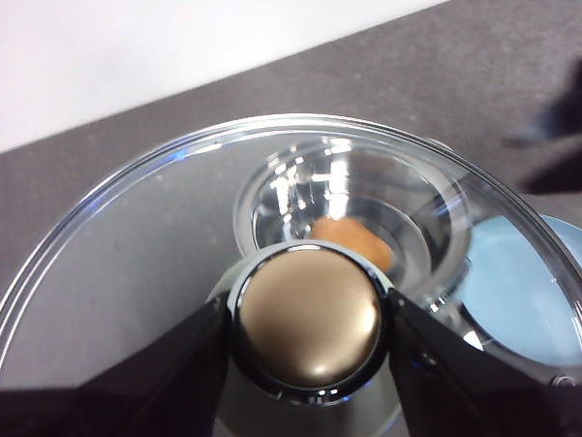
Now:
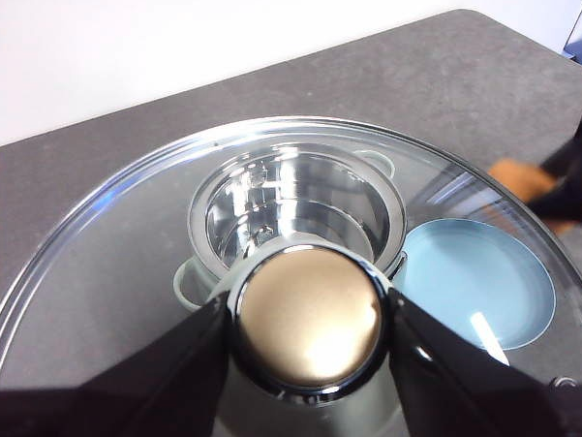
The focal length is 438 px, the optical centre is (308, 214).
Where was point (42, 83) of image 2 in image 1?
[85, 72]
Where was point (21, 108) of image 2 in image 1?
[66, 98]
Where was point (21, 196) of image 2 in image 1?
[68, 188]
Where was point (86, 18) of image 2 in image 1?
[127, 4]
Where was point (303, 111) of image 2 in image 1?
[351, 96]
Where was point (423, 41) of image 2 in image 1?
[482, 14]
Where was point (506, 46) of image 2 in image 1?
[576, 18]
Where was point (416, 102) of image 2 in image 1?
[475, 83]
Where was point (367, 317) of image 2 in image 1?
moved
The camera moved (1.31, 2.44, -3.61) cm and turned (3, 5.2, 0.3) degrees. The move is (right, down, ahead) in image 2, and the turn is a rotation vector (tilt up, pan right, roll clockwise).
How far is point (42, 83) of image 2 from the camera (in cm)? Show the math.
Same point in image 1: (85, 72)
Lens distortion: small
Without the rotation = (85, 72) rotated by (-3, -5.2, -0.3) degrees = (36, 92)
Shift in y = 92 - 83 = 9 px, too small to triangulate
Depth by eye ≈ 72.4 cm
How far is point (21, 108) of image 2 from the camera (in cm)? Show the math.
Same point in image 1: (66, 98)
Lens distortion: small
Without the rotation = (66, 98) rotated by (-3, -5.2, -0.3) degrees = (14, 118)
Shift in y = 118 - 108 = 10 px
Pixels from centre = 118 - 214 = -96 px
Depth = (focal length · move down - pixels from centre · move ahead) / shift = (438 · 2.44 - (-96) · (-3.61)) / 10 = (1068.72 - 346.56) / 10 = 722.16 / 10 = 72.2 cm
